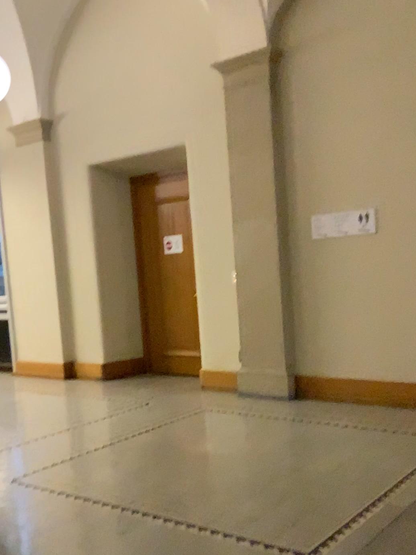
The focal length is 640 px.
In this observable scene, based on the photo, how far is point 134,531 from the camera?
10.6 feet

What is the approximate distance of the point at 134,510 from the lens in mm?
3491

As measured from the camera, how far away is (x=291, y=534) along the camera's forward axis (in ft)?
10.1

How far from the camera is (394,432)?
482 centimetres

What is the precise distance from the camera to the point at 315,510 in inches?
133

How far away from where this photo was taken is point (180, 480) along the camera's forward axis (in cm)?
393

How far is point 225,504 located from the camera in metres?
3.52

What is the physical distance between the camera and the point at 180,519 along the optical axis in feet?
11.0
